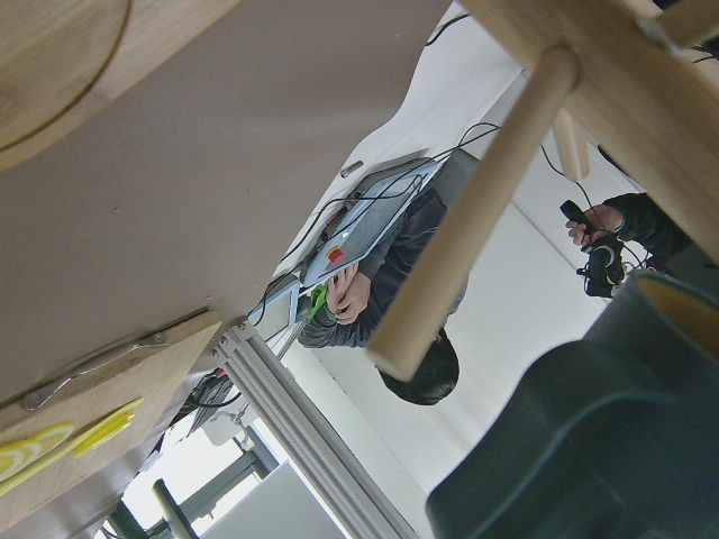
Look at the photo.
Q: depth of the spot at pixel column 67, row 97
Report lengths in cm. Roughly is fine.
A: I'd say 18 centimetres.
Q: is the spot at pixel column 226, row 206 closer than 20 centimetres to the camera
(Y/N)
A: N
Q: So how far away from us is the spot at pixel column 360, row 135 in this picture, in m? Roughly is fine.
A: The camera is 0.41 metres from the spot at pixel column 360, row 135.
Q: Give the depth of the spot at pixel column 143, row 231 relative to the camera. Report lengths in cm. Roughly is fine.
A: About 31 centimetres from the camera.
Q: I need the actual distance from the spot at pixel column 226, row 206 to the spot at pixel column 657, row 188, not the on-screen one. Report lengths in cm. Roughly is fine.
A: Just about 29 centimetres.
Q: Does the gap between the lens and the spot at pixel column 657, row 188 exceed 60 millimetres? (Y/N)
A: Y
